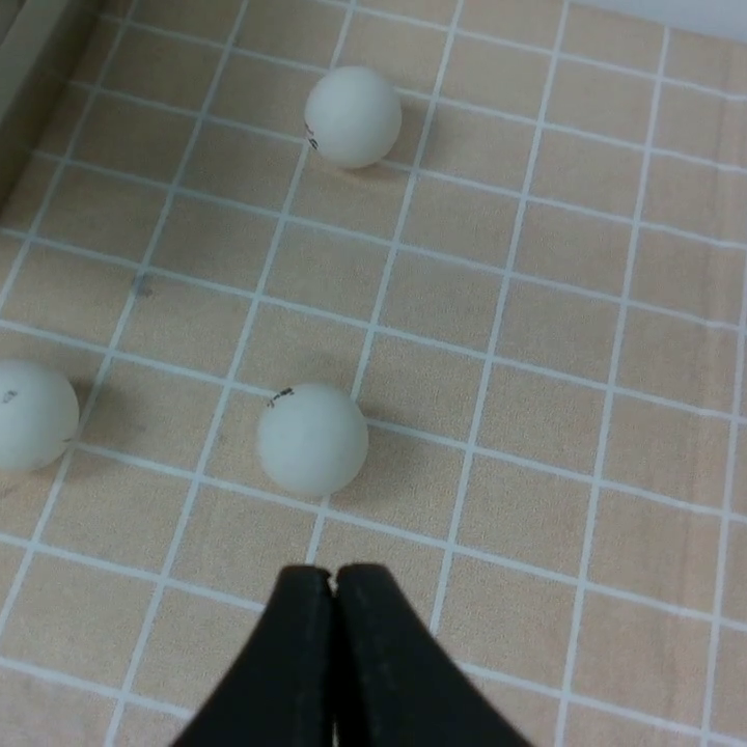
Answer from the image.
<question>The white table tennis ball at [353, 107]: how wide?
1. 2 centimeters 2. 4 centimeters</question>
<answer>2</answer>
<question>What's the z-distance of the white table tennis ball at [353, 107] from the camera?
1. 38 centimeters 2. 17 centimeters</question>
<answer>1</answer>
